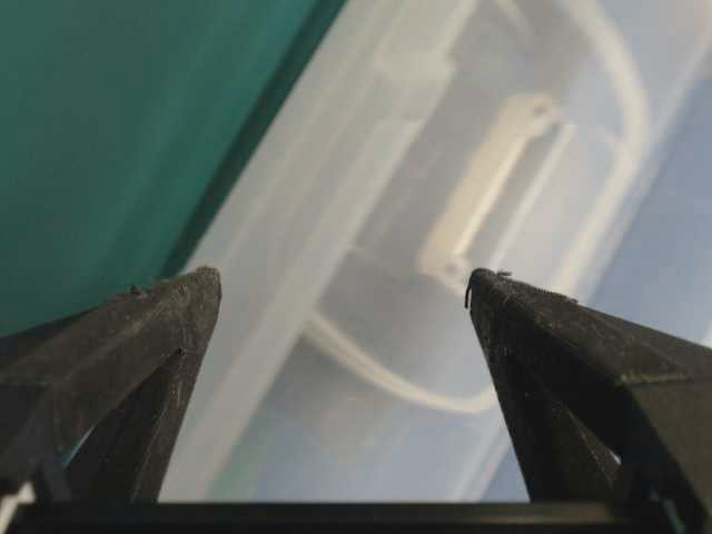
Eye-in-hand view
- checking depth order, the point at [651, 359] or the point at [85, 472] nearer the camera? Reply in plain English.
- The point at [651, 359] is closer to the camera.
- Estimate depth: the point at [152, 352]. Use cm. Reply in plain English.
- 12.4 cm or so.
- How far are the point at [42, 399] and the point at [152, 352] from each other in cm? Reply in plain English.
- Close to 3.3 cm.
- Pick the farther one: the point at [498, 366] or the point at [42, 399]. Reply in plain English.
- The more distant is the point at [498, 366].
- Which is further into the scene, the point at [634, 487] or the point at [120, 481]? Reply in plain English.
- The point at [120, 481] is deeper.
